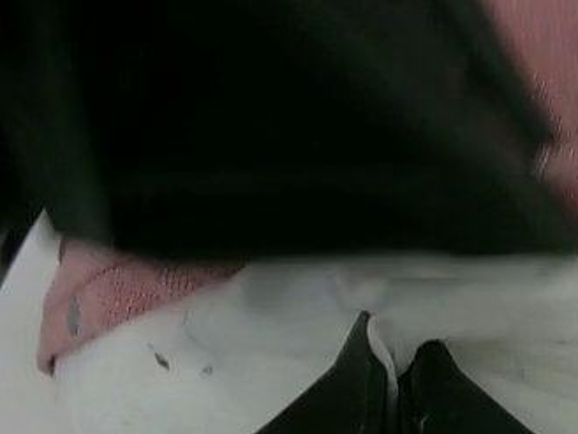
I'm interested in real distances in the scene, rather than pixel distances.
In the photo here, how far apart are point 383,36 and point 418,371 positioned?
5.2cm

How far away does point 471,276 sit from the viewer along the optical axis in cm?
12.5

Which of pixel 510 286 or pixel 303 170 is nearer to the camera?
pixel 303 170

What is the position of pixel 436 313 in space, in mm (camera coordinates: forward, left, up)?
(127, -27, -18)

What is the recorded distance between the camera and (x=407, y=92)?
0.259 ft

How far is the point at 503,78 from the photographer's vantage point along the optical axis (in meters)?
0.101

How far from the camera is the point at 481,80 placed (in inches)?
3.83

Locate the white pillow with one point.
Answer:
(534, 318)

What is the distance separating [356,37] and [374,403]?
0.049 meters

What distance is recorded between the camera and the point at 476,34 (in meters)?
0.095

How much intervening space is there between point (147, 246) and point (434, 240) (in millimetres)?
41

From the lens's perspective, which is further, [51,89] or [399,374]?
[399,374]

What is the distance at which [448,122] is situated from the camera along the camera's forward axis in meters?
0.085

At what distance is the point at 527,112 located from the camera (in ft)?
0.349

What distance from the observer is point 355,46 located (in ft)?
0.237

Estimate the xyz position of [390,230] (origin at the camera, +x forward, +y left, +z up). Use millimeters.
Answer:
(102, -15, -2)
